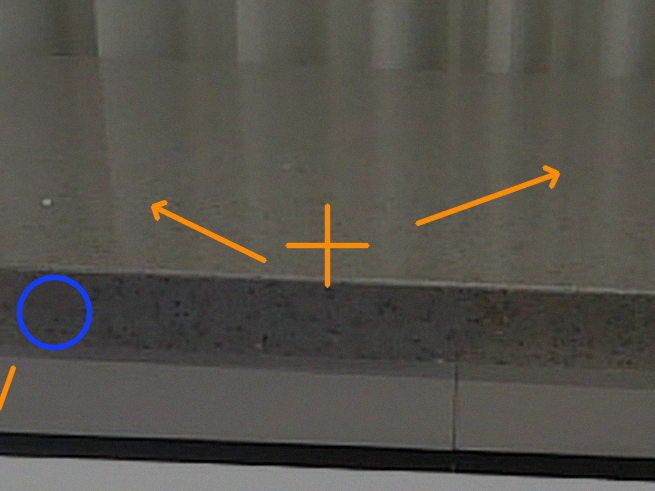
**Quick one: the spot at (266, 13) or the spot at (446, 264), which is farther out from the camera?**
The spot at (266, 13).

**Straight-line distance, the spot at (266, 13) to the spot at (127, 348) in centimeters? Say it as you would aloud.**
Fifty-nine centimetres.

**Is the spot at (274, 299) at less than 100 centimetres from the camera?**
Yes.

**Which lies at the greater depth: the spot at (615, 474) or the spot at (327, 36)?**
The spot at (327, 36).

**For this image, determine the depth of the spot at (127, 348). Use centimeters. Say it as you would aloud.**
Sixty centimetres.

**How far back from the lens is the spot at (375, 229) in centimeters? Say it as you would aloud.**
Sixty-four centimetres.

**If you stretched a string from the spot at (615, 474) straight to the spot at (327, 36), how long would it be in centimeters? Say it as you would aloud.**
Sixty-three centimetres.

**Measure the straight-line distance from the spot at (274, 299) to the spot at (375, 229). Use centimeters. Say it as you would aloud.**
Nine centimetres.

